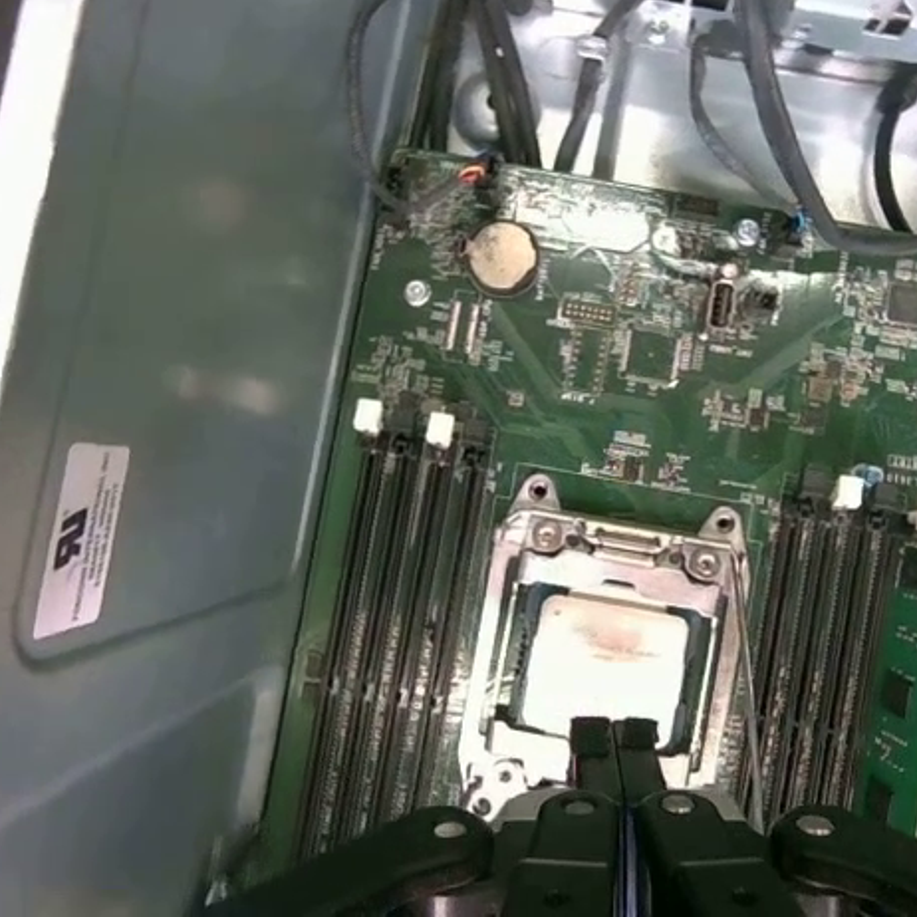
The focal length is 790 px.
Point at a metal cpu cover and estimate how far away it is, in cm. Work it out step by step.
Pixel: (610, 620)
Edges: (479, 640), (735, 683)
Apparent size = √((735 − 479)² + (683 − 640)²) = 260 px
Actual size ≈ 7.5 cm
Depth = focal length × actual size ÷ apparent size = 790 × 7.5 ÷ 260 = 22.8 cm
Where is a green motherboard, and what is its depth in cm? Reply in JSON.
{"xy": [681, 362], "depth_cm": 23.6}
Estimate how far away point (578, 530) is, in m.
0.23
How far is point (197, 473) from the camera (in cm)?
15.9
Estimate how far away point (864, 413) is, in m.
0.23
